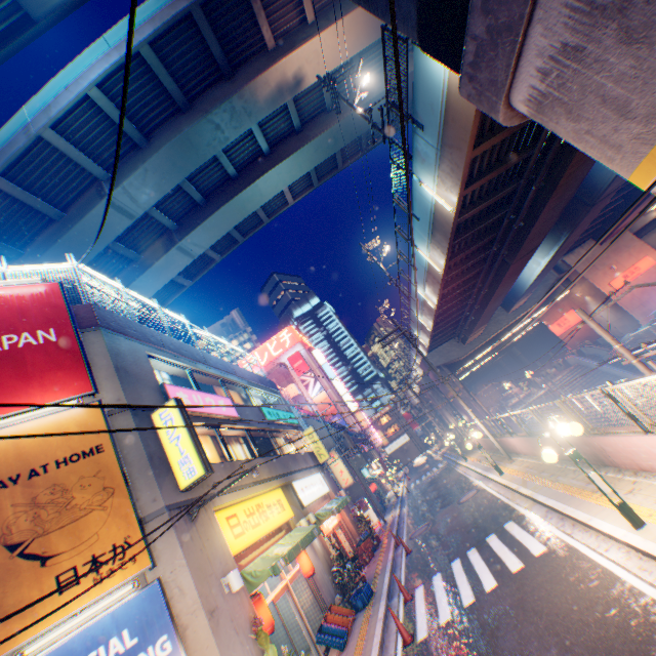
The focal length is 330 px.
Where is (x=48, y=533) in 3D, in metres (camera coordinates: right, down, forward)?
(-5.83, 4.29, 6.85)

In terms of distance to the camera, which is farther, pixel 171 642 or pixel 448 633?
pixel 448 633

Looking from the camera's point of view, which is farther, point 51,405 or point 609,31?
point 609,31

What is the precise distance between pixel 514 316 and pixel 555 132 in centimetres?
3000

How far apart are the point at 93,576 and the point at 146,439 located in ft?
10.2

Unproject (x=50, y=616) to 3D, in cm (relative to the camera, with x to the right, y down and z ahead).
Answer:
(-520, 542, 616)

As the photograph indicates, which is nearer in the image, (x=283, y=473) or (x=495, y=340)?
(x=283, y=473)

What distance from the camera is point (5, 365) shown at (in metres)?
8.49

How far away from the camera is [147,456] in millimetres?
8688

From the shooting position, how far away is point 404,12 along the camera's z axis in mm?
7785

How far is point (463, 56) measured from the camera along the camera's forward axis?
6.97m

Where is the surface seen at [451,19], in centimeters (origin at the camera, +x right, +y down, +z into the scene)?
(255, -635, 676)

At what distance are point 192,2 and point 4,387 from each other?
60.3 feet

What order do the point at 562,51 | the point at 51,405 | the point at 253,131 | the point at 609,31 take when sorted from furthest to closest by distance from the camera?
the point at 253,131
the point at 562,51
the point at 609,31
the point at 51,405

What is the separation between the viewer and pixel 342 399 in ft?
190

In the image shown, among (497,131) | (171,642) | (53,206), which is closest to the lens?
(171,642)

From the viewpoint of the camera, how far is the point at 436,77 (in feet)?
29.9

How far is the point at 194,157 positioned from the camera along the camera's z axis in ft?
63.6

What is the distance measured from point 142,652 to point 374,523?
60.2ft

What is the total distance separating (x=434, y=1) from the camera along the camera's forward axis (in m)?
6.84

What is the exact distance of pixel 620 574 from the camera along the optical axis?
6.03m

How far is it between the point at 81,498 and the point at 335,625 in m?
9.04

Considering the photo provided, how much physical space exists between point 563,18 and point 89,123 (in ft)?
67.9
